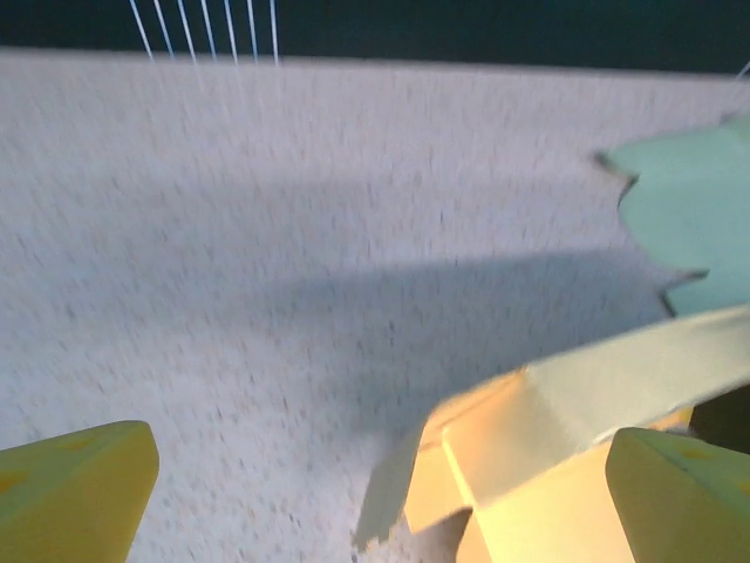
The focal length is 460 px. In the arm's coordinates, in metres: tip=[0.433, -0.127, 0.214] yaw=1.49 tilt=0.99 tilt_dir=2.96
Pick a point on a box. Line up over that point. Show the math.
Box: at (551, 434)
Spot straight below the gripper: (329, 503)
Gap right in the image: about 0.076 m
Gap up in the image: about 0.018 m
Image right, in the arm's axes = (cos(yaw), sin(yaw)) = (cos(1.49), sin(1.49)) = (0.081, 0.997)
Image up, in the arm's axes = (-sin(yaw), cos(yaw)) = (-0.997, 0.081)
Move = gap right * image right + gap up * image up = 0.076 * (0.081, 0.997) + 0.018 * (-0.997, 0.081) = (-0.012, 0.077) m
New position = tip + move = (0.433, -0.127) + (-0.012, 0.077) = (0.421, -0.050) m
Distance to move = sqrt((-0.012)^2 + 0.077^2) = 0.078 m
Already lined up (within 0.02 m)? 0.078 >= 0.02, so no
